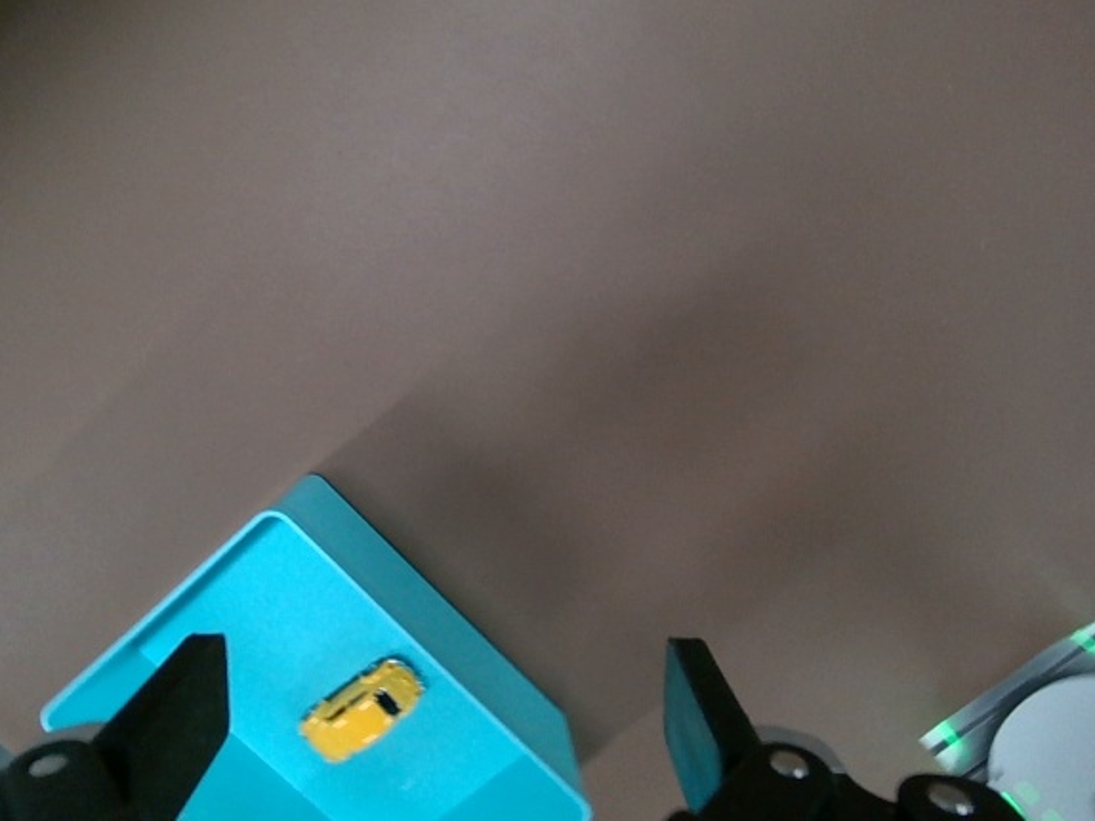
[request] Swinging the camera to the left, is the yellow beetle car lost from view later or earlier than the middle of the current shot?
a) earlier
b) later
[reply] b)
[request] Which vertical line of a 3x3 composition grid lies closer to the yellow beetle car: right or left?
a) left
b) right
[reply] a)
